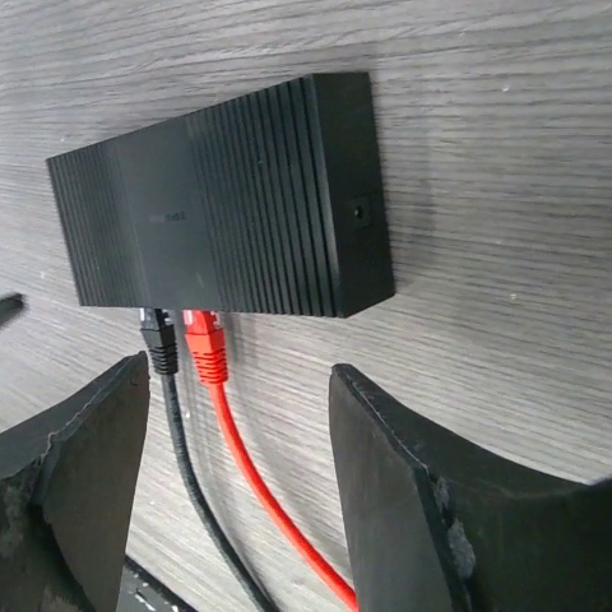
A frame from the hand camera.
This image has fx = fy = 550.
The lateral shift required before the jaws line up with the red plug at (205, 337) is 1.2 centimetres to the left.
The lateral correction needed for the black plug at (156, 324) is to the left.
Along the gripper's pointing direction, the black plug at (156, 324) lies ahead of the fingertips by 5.9 centimetres.
